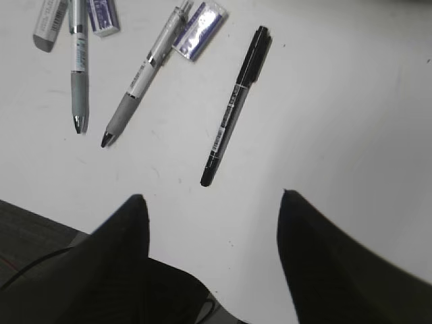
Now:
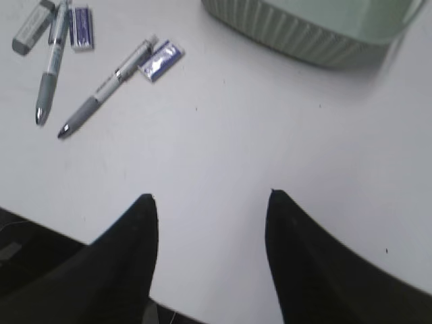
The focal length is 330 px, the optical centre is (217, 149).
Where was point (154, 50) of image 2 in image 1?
[189, 19]
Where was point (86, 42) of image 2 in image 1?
[109, 24]
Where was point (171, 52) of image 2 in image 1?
[210, 18]
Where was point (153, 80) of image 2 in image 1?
[193, 59]
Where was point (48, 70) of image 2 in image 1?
[76, 68]
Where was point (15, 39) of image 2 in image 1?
[35, 34]
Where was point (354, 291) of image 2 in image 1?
on the gripper
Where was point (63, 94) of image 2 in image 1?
[98, 92]
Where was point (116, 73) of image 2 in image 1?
[149, 60]
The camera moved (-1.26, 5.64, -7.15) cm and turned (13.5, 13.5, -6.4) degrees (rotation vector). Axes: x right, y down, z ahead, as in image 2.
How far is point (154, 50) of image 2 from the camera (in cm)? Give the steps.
Same point in image 1: (189, 19)
Lens distortion: small
With the camera's turn undone = (189, 19) rotated by (-13.5, -13.5, 6.4) degrees = (122, 93)
Disparity in y = 93 - 50 = 43 px
Pixels from centre = 93 - 149 = -56 px
Depth = (focal length * move down - pixels from centre * move ahead) / disparity = (330 * 5.64 - (-56) * (-7.15)) / 43 = (1861.2 - 400.4) / 43 = 1460.8 / 43 = 34.0 cm
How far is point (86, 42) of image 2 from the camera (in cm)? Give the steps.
Same point in image 1: (109, 24)
Lens distortion: small
With the camera's turn undone = (109, 24) rotated by (-13.5, -13.5, 6.4) degrees = (36, 83)
Disparity in x = 36 - 86 = -50 px
Pixels from centre = 36 - 217 = -181 px
Depth = (focal length * move right - pixels from centre * move ahead) / disparity = (330 * (-1.26) - (-181) * (-7.15)) / (-50) = (-415.8 - 1294.15) / (-50) = -1709.95 / (-50) = 34.2 cm
